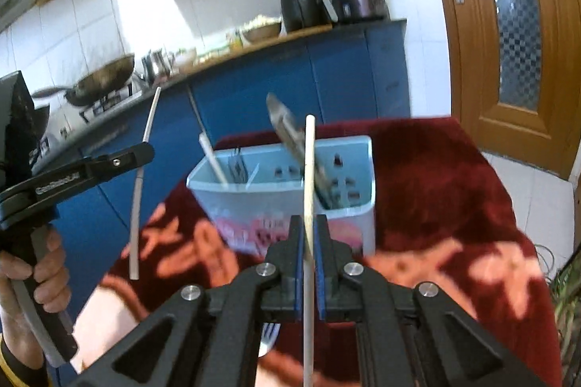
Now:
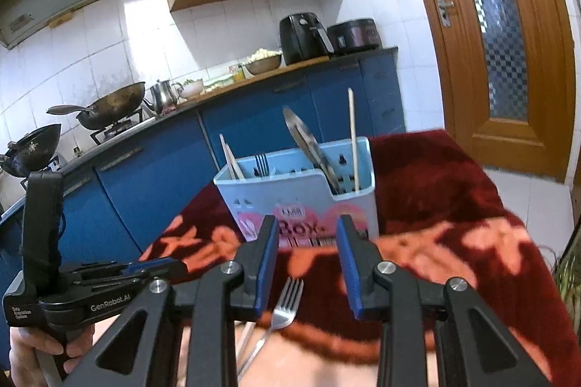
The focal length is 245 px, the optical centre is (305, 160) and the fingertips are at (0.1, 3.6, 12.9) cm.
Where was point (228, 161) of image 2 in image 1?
[206, 155]
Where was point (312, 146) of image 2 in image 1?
[301, 143]
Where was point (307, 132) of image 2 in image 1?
[295, 125]
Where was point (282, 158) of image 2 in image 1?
[265, 155]
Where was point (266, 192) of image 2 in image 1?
[244, 201]
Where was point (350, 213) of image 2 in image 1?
[343, 228]
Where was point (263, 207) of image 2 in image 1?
[241, 216]
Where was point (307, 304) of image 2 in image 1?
[287, 332]
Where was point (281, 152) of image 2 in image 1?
[264, 148]
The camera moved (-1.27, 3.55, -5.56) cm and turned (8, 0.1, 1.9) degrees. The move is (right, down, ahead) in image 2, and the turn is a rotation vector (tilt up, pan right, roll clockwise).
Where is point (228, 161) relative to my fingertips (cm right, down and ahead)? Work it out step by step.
In image 1: (206, 155)
Lens distortion: small
Corrected for the turn = (206, 155) rotated by (-8, -0.1, -1.9) degrees = (205, 193)
Disparity in y = 193 - 161 = 32 px
Pixels from centre = 193 - 160 = 33 px
Depth = (focal length · move down - pixels from centre · move ahead) / disparity = (245 · 3.55 - 33 · (-5.56)) / 32 = (869.75 - (-183.48)) / 32 = 1053.23 / 32 = 32.9 cm
Right of the camera ≈ -10.8 cm
Down from the camera ≈ 0.2 cm
Offset = (right, down, depth) - fingertips = (-10.8, 0.2, 32.9) - (0.1, 3.6, 12.9) = (-10.9, -3.4, 20.0) cm
Between the fingers? no
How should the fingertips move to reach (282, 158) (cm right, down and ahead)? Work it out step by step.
In image 1: (265, 155)
Lens distortion: small
Corrected for the turn = (265, 155) rotated by (-8, -0.1, -1.9) degrees = (265, 191)
Disparity in y = 191 - 158 = 33 px
Pixels from centre = 191 - 160 = 31 px
Depth = (focal length · move down - pixels from centre · move ahead) / disparity = (245 · 3.55 - 31 · (-5.56)) / 33 = (869.75 - (-172.36)) / 33 = 1042.11 / 33 = 31.6 cm
Right of the camera = (x - centre x) · depth / focal length = (282 - 305) · 31.6 / 245 = -3.0 cm
Down from the camera = (y - centre y) · depth / focal length = (158 - 160) · 31.6 / 245 = -0.3 cm
Offset = (right, down, depth) - fingertips = (-3.0, -0.3, 31.6) - (0.1, 3.6, 12.9) = (-3.1, -3.9, 18.7) cm
Between the fingers? no
